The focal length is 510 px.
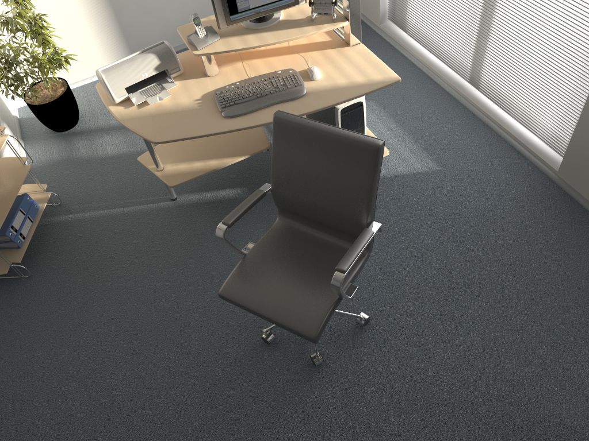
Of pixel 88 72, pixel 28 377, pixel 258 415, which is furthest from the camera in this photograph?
pixel 88 72

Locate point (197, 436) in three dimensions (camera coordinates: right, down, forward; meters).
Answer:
(-0.45, 1.00, 2.35)

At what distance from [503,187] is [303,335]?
5.66 feet

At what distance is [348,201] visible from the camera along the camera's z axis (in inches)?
82.9

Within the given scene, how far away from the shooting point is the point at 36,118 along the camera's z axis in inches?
160

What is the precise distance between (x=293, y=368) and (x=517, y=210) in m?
1.58

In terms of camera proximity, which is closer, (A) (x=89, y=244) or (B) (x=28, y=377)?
(B) (x=28, y=377)

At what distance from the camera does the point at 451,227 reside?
2927 mm

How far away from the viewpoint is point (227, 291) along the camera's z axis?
7.19 feet

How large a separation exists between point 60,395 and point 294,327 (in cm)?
136

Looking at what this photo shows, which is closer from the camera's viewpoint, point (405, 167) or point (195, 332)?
point (195, 332)

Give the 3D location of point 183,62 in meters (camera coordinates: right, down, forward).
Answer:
(-0.66, -0.93, 3.01)

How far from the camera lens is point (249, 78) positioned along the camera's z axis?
2.79 metres

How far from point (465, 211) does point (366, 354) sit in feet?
3.52

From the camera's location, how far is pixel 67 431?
2.44 m

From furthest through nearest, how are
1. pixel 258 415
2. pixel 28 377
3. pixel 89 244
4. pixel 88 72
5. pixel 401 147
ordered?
1. pixel 88 72
2. pixel 401 147
3. pixel 89 244
4. pixel 28 377
5. pixel 258 415

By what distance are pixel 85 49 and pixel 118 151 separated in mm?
1070

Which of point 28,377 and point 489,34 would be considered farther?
point 489,34

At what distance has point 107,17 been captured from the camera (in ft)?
13.3

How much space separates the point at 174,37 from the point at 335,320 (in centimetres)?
300

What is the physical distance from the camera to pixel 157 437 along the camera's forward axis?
2.37 metres

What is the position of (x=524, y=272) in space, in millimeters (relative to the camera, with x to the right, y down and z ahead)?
(1212, 275, 2690)

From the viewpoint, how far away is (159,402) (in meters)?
2.48
